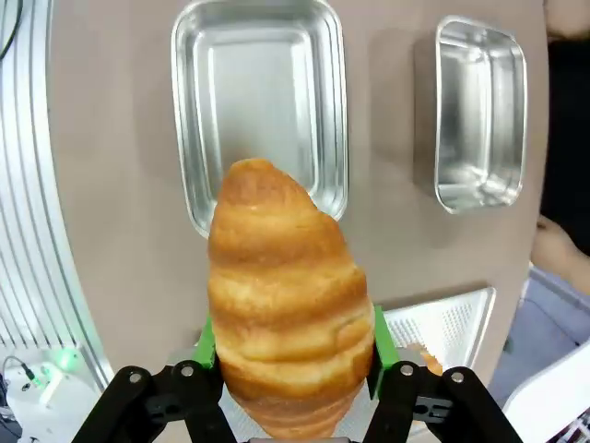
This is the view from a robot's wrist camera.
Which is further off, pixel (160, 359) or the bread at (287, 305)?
pixel (160, 359)

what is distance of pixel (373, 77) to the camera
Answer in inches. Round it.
12 inches

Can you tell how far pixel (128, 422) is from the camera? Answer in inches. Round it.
3 inches

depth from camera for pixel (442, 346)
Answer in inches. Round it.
17 inches

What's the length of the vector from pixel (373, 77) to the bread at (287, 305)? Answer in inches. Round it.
11 inches

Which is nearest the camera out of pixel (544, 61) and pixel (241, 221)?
pixel (241, 221)

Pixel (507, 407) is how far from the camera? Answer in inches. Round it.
23 inches

